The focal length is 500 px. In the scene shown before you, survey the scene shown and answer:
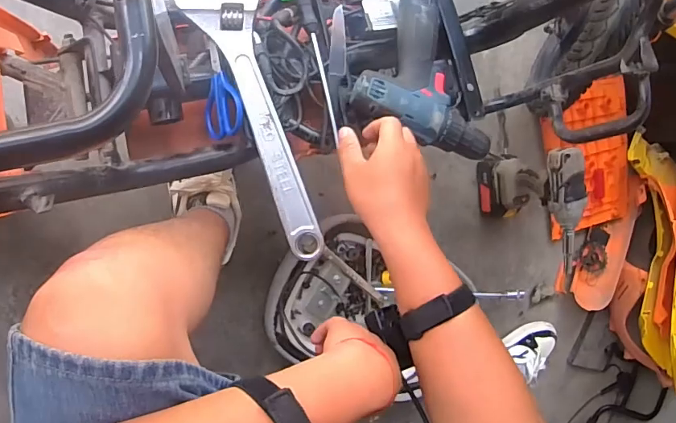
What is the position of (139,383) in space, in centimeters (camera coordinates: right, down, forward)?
(-11.8, 11.3, 28.2)

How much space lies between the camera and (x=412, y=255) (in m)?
0.46

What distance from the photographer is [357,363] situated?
0.36 metres

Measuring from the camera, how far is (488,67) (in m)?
0.95

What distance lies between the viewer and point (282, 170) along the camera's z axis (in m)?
0.53

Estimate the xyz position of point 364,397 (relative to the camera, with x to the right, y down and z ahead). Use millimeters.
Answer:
(23, 135, 341)

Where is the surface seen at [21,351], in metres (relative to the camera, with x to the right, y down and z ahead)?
(-0.198, 0.102, 0.268)

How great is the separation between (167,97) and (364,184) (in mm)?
228

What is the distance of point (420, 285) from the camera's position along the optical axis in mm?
446

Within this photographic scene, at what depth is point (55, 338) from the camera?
263mm

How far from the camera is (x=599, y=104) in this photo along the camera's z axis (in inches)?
40.91

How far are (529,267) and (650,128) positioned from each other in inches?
16.97

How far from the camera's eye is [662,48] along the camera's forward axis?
0.86 meters

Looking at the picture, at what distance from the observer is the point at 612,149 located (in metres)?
1.06
